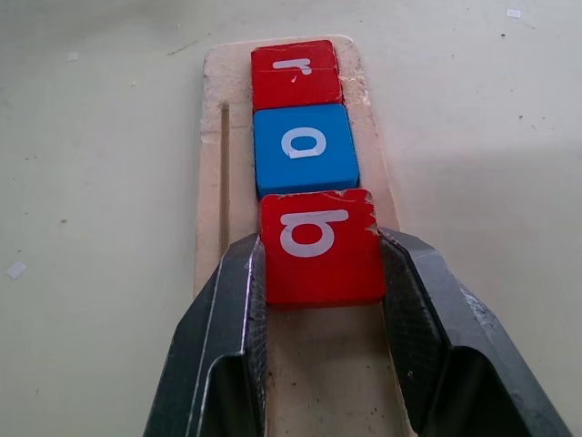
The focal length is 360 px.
| camera-to-spot at (399, 86) distance | 137 millimetres |
| the spot at (105, 158) depth value | 126 millimetres |
| the spot at (235, 113) distance to camera | 129 millimetres |
| distance from camera to the spot at (486, 259) | 106 millimetres |
| the spot at (241, 124) distance to camera | 127 millimetres |
| camera depth of the spot at (454, 50) | 146 millimetres |
| depth of the spot at (95, 293) | 105 millimetres |
